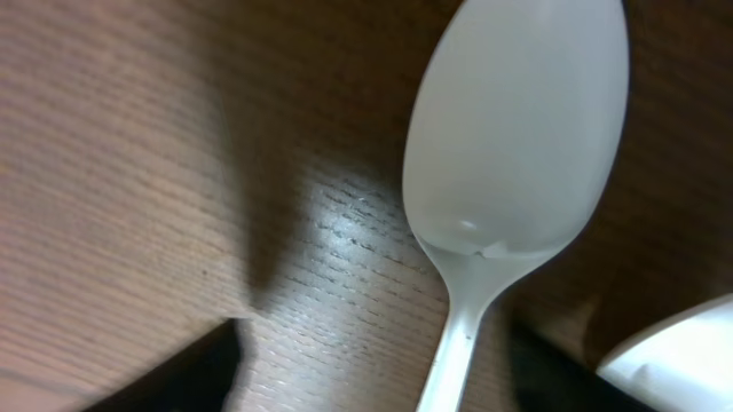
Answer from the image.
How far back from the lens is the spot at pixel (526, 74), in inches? about 2.6 in
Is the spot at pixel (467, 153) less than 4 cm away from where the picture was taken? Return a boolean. false
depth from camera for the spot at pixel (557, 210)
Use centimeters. about 7.8 cm
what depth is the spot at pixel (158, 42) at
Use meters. about 0.070 m
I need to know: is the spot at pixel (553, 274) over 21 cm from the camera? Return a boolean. false
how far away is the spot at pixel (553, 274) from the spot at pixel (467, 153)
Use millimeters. about 37 mm
